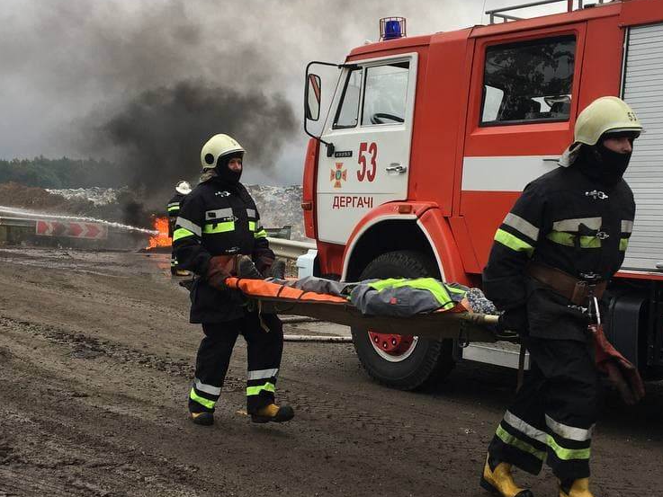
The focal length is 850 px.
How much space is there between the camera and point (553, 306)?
3800 mm

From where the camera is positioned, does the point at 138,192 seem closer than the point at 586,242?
No

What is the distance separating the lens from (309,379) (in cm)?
693

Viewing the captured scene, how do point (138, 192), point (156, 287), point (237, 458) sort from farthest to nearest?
point (138, 192)
point (156, 287)
point (237, 458)

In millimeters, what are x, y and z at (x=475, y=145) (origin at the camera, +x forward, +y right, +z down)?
(6259, 1060, -760)

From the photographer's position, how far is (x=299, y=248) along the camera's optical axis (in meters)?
17.0

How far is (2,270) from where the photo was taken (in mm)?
13524

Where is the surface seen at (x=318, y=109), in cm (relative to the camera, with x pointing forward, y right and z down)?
(724, -10, -118)

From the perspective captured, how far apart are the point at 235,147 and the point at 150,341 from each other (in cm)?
330

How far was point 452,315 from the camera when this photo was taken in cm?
452

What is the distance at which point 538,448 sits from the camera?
13.2ft

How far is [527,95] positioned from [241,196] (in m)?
2.15

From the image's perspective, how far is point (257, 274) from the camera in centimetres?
552

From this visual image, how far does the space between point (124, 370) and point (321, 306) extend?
242 cm

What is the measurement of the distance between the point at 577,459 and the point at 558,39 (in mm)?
3281

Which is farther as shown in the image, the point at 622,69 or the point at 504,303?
the point at 622,69

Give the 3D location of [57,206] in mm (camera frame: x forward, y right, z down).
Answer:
(36205, -11509, -1760)

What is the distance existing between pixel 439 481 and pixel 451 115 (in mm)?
3064

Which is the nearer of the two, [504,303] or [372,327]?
[504,303]

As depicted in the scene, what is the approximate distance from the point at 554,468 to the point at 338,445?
61.6 inches

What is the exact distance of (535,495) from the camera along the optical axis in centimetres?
422

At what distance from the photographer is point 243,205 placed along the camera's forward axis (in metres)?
5.67

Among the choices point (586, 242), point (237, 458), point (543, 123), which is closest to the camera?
point (586, 242)
